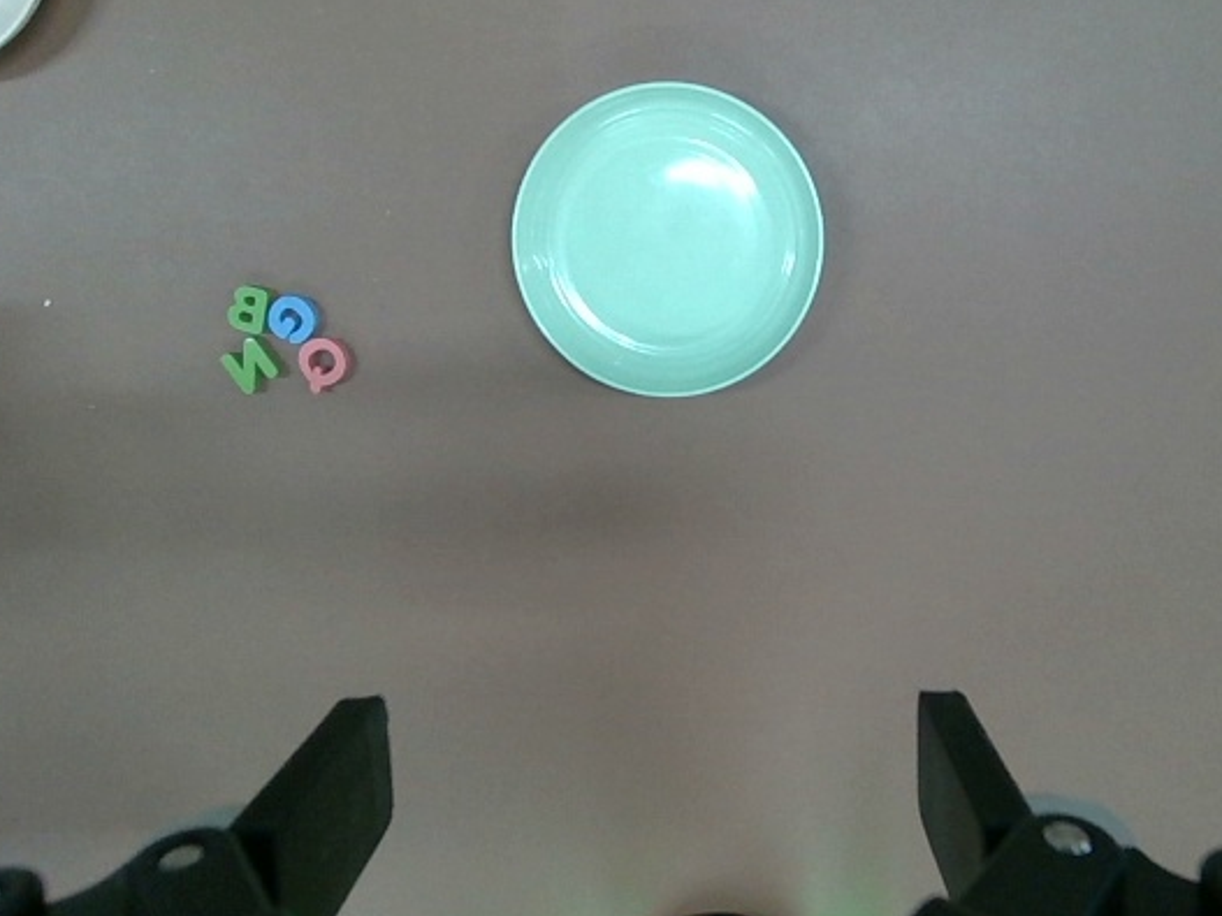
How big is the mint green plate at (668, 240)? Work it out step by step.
True size ~ 19.8 cm
Opposite edges: (667, 84), (667, 395)
Apparent size = 395 - 84 = 311 px
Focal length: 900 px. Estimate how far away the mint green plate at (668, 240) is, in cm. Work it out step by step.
Depth = focal length * true size / apparent size = 900 * 19.8 / 311 = 57.3 cm
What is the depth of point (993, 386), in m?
0.61
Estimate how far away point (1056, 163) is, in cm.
58.0
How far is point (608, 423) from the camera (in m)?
0.62
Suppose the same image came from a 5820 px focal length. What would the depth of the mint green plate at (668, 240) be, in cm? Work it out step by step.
Depth = focal length * true size / apparent size = 5820 * 19.8 / 311 = 370.5 cm
